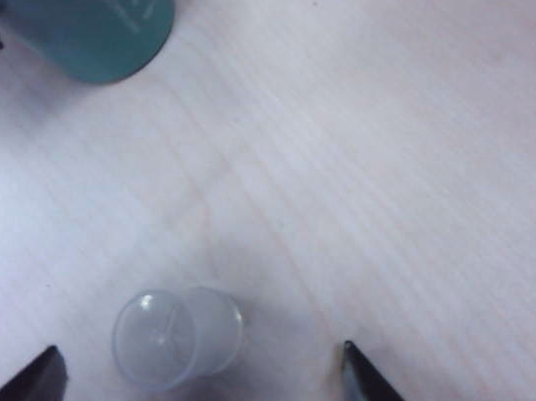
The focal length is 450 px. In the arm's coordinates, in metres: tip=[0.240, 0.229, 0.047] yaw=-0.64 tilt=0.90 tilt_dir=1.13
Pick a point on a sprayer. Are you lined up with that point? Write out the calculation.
Sprayer: pixel (91, 14)
Spot straight below the gripper: (232, 346)
Gap right in the image ≈ -0.032 m
Gap up in the image ≈ 0.081 m
Image right, in the arm's axes = (cos(yaw), sin(yaw)) = (cos(-0.64), sin(-0.64)) = (0.802, -0.597)
Image up, in the arm's axes = (-sin(yaw), cos(yaw)) = (0.597, 0.802)
Move = gap right × image right + gap up × image up = -0.032 × (0.802, -0.597) + 0.081 × (0.597, 0.802) = (0.023, 0.084) m
Target = tip + move = (0.240, 0.229) + (0.023, 0.084) = (0.263, 0.313) m
Distance to move = √(0.023² + 0.084²) = 0.087 m
Lined up (within 0.02 m)? 0.087 ≥ 0.02, so no
